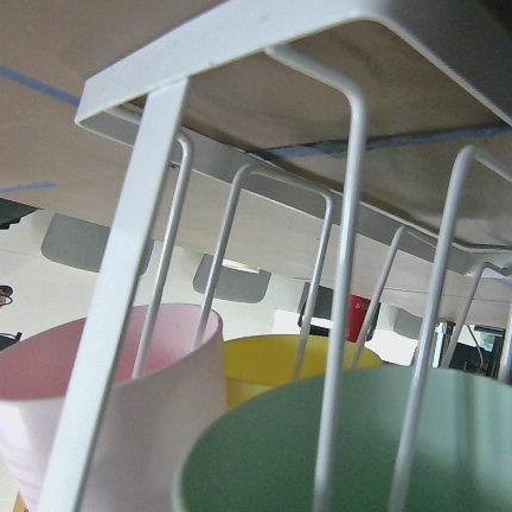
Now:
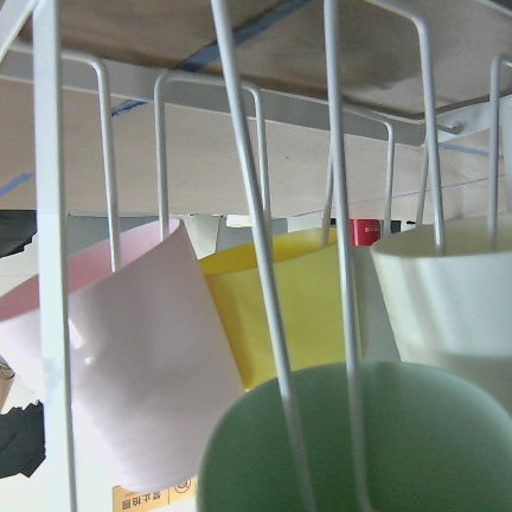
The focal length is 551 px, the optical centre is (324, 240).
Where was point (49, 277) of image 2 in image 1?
[85, 397]
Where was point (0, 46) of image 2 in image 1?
[96, 106]
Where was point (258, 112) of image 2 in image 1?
[328, 216]
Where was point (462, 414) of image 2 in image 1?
out of view
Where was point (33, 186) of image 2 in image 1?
[53, 193]
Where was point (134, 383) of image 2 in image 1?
[126, 500]
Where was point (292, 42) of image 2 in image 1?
[384, 165]
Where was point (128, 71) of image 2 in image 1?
[207, 145]
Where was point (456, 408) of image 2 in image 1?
out of view
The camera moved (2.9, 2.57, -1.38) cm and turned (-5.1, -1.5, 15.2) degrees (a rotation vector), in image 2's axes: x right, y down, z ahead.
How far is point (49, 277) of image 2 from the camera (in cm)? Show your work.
In image 1: (85, 397)
Lens distortion: small
With the camera's turn undone = (85, 397) rotated by (5.1, 1.5, -15.2) degrees = (149, 397)
Parallax in y = 397 - 277 = 120 px
Pixels from centre = 397 - 240 = 157 px
Depth = (focal length * move down - pixels from centre * move ahead) / parallax = (551 * 2.57 - 157 * (-1.38)) / 120 = (1416.07 - (-216.66)) / 120 = 1632.73 / 120 = 13.6 cm
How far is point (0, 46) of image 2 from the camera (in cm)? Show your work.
In image 1: (96, 106)
Lens distortion: small
With the camera's turn undone = (96, 106) rotated by (5.1, 1.5, -15.2) degrees = (74, 119)
Parallax in x = 74 - 0 = 74 px
Pixels from centre = 74 - 324 = -250 px
Depth = (focal length * move right - pixels from centre * move ahead) / parallax = (551 * 2.9 - (-250) * (-1.38)) / 74 = (1597.9 - 345) / 74 = 1252.9 / 74 = 16.9 cm
